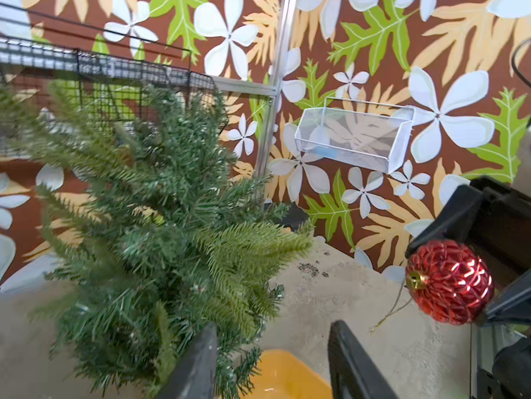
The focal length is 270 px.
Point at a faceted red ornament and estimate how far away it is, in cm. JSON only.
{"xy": [449, 280], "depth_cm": 17.9}
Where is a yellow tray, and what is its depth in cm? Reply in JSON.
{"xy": [290, 396], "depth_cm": 40.3}
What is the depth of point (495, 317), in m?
0.18
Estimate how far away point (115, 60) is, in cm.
48.2
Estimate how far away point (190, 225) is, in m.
0.27
